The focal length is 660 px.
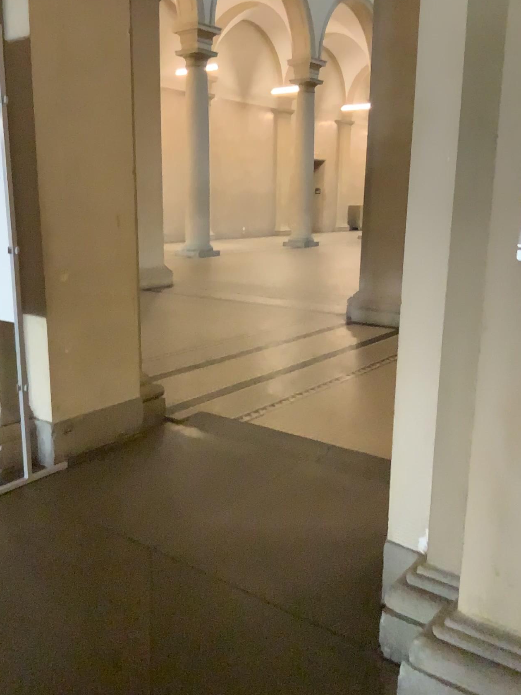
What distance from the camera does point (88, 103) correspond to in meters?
3.04

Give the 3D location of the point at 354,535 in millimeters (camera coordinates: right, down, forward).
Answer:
(366, 725, 2582)

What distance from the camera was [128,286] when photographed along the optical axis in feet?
11.1

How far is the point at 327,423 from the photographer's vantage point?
383 cm

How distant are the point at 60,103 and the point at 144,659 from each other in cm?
230

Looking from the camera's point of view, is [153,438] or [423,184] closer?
[423,184]

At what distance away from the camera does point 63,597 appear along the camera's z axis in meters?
2.14

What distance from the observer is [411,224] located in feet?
6.54

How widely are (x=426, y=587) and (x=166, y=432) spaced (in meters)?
2.09

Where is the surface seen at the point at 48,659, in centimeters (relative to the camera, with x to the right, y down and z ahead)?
(-60, 88, 186)

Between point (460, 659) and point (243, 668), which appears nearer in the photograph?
point (460, 659)

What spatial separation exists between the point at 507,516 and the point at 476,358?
363 mm

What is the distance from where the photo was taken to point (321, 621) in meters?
2.05

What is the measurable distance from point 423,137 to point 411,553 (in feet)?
4.04

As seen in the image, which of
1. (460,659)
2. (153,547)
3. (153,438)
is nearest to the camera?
(460,659)

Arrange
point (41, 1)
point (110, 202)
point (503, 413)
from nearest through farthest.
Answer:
1. point (503, 413)
2. point (41, 1)
3. point (110, 202)

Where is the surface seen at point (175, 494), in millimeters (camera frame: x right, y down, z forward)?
(-376, 648, 2919)

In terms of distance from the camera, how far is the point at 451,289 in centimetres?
178

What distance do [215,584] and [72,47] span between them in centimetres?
235

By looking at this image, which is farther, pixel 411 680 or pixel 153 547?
pixel 153 547

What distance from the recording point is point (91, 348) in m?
3.27

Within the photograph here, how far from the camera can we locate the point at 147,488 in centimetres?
297

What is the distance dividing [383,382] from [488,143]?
3104mm
